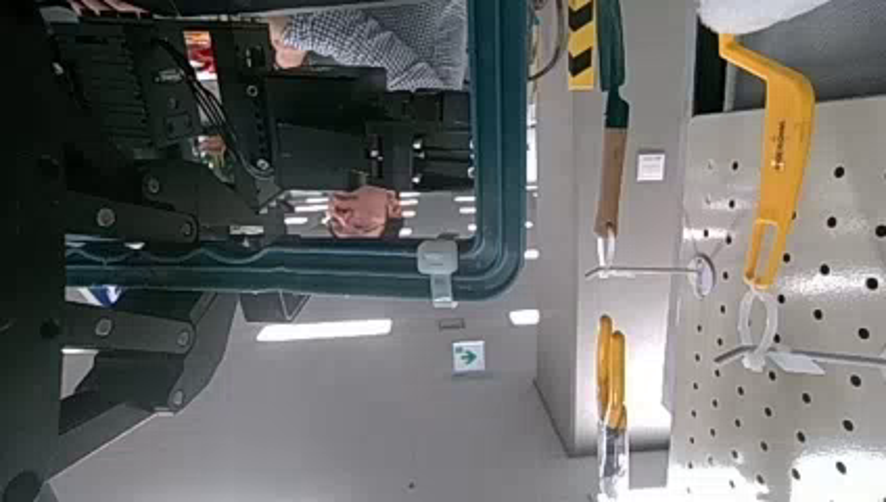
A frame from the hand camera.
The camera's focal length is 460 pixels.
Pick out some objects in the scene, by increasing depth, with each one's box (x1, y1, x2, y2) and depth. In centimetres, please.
- yellow carabiner: [719, 33, 815, 289], 18.7 cm
- white perforated pegboard: [669, 98, 886, 502], 32.5 cm
- yellow carabiner: [596, 316, 627, 429], 38.7 cm
- ceiling light: [508, 310, 539, 326], 364.4 cm
- ceiling light: [257, 318, 393, 341], 373.6 cm

